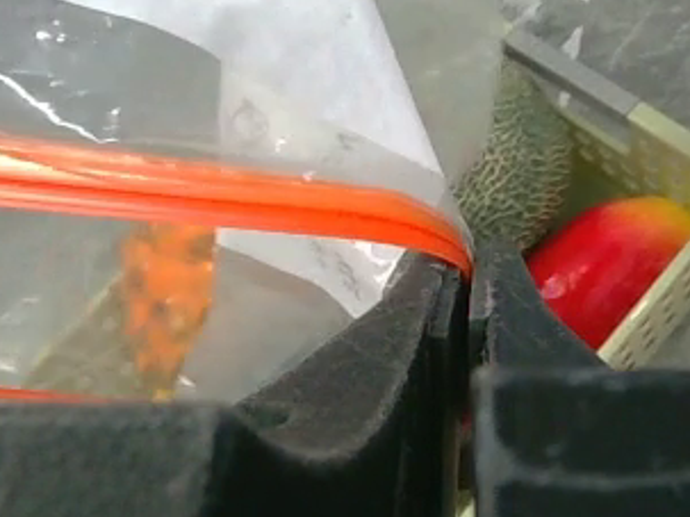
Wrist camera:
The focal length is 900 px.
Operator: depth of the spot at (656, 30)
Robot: Around 49.1 centimeters.
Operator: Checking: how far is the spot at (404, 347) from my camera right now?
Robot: Around 9.6 centimeters.
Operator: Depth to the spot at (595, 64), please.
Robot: Around 49.8 centimeters.
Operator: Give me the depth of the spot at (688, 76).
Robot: Around 47.1 centimeters.
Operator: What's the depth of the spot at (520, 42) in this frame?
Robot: Around 42.3 centimeters.
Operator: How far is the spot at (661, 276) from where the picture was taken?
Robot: Around 34.9 centimeters.
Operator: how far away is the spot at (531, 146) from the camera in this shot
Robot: Around 37.6 centimeters.
